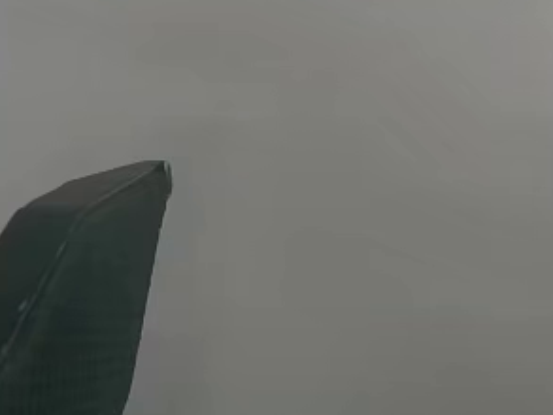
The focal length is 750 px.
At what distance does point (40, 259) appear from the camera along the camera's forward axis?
0.071 m

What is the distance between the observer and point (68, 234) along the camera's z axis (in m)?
0.073

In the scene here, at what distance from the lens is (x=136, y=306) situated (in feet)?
0.297

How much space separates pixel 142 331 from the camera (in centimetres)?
9.4

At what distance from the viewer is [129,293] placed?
3.45 inches

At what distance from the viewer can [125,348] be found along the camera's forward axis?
3.40 inches
